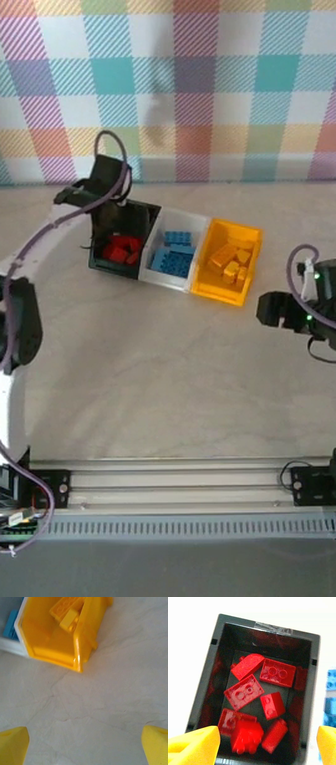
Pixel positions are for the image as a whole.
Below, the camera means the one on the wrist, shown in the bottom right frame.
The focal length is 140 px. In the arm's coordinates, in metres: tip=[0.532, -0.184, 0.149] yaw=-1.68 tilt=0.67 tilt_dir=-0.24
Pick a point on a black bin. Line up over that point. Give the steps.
Black bin: pixel (208, 688)
Where the gripper would land: (259, 721)
Offset right in the picture ≈ -0.059 m
Offset up in the picture ≈ 0.039 m
Picture right, in the arm's axes = (cos(yaw), sin(yaw)) = (cos(-1.68), sin(-1.68)) = (-0.109, -0.994)
Picture up, in the arm's axes = (-sin(yaw), cos(yaw)) = (0.994, -0.109)
Move = offset right · picture right + offset up · picture up = -0.059 · (-0.109, -0.994) + 0.039 · (0.994, -0.109) = (0.045, 0.054) m
Goal = tip + move = (0.532, -0.184) + (0.045, 0.054) = (0.577, -0.130) m
Length of the move = √(0.045² + 0.054²) = 0.070 m
Lined up already (within 0.02 m)? 0.070 ≥ 0.02, so no
